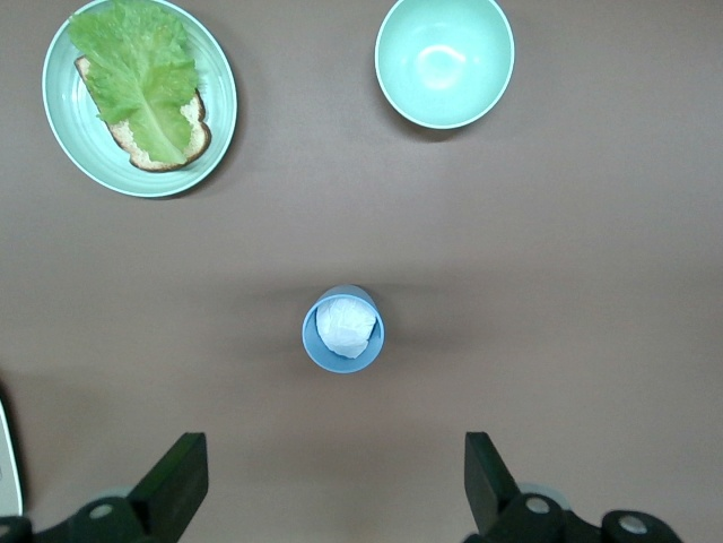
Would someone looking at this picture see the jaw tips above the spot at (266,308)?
no
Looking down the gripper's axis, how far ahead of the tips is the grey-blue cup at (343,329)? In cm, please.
30.1
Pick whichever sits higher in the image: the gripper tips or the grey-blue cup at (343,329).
the grey-blue cup at (343,329)
